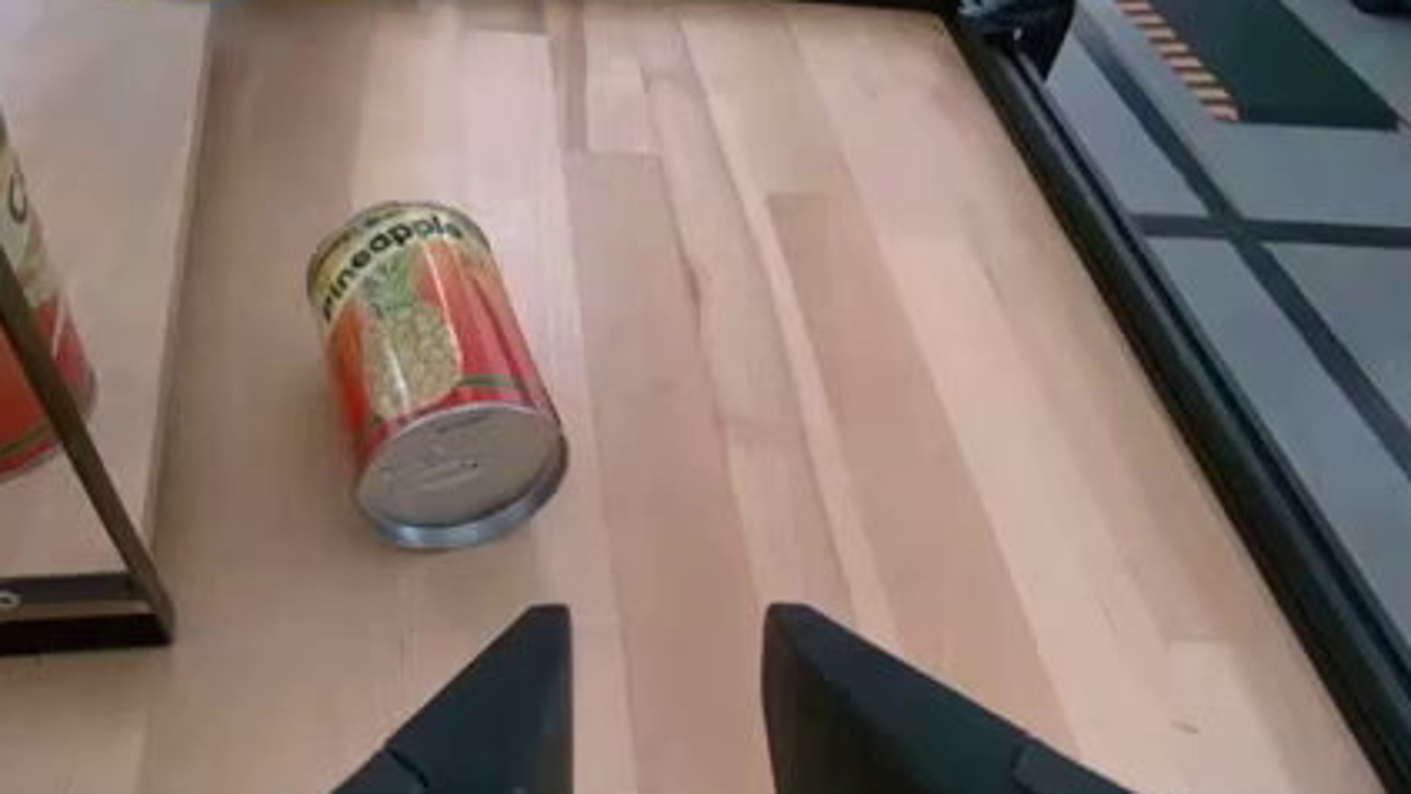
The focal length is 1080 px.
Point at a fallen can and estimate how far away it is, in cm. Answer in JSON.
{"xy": [425, 371], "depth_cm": 32.0}
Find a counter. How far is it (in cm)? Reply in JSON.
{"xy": [915, 482], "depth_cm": 40.1}
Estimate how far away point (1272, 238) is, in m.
2.113
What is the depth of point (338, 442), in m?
0.381
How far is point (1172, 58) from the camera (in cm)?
257.1
